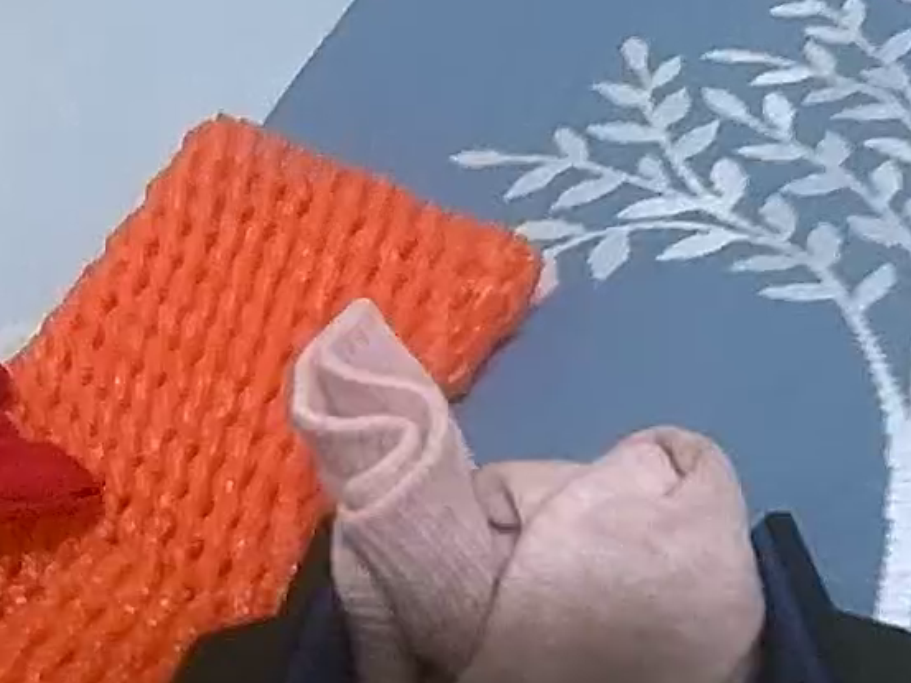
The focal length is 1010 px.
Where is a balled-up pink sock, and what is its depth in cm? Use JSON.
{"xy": [554, 583], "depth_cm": 10.1}
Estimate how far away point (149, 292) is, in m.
0.190
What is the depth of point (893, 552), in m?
0.144
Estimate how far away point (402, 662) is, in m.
0.106
